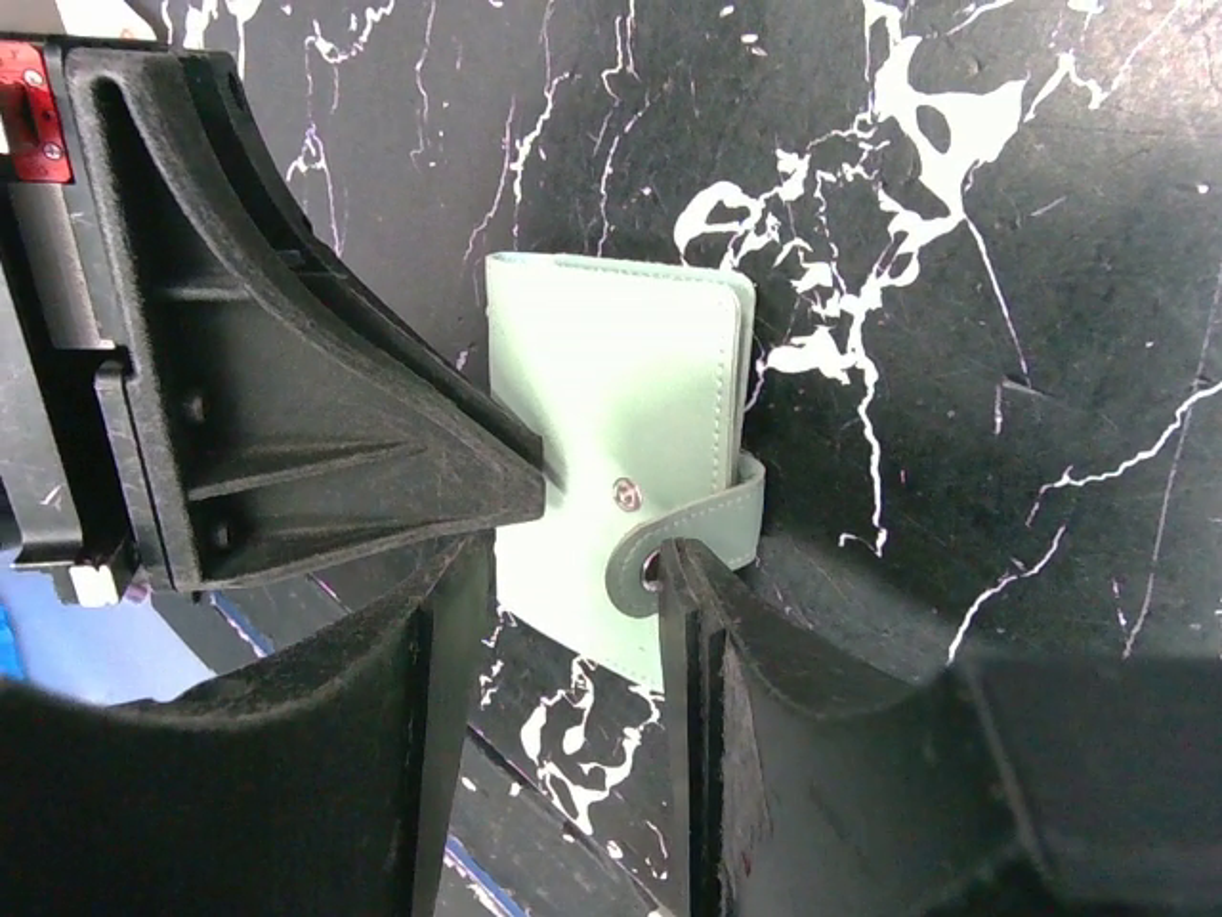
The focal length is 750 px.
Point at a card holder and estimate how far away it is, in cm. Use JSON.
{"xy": [617, 358], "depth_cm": 17.2}
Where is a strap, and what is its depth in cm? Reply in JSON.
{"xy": [722, 520], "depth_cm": 16.8}
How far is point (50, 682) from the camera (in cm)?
64.9
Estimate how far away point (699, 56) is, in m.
0.16
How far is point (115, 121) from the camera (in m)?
0.12
